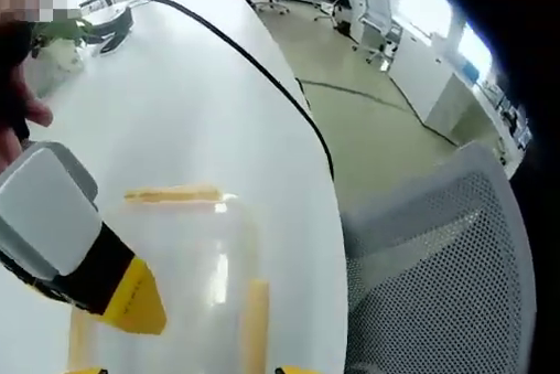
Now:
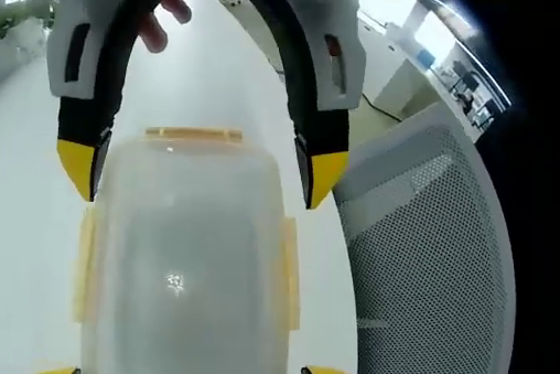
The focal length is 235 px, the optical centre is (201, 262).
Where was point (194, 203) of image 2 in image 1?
[188, 253]
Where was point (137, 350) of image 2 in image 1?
out of view
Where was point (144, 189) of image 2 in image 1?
[146, 234]
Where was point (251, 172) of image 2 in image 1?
[253, 222]
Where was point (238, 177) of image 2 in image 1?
[238, 227]
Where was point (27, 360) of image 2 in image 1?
[38, 362]
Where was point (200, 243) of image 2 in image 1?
[187, 294]
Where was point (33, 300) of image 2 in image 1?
[48, 317]
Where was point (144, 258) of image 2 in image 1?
hidden
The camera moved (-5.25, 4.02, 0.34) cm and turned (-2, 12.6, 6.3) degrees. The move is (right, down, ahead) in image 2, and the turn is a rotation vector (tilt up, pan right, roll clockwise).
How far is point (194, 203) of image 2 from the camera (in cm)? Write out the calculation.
Match in image 1: (188, 253)
Lens distortion: small
Without the rotation = (188, 253) rotated by (2, -12.6, -6.3) degrees = (133, 249)
Disparity in x = 133 - 194 = -61 px
Pixels from centre = 133 - 201 = -68 px
Depth = (focal length · move right - pixels from centre · move ahead) / disparity = (235 · (-5.25) - (-68) · 0.34) / (-61) = (-1233.75 - (-23.12)) / (-61) = -1210.63 / (-61) = 19.8 cm
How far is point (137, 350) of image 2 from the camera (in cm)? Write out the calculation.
Match in image 1: out of view, so can't triangulate
Depth ≈ 17.3 cm
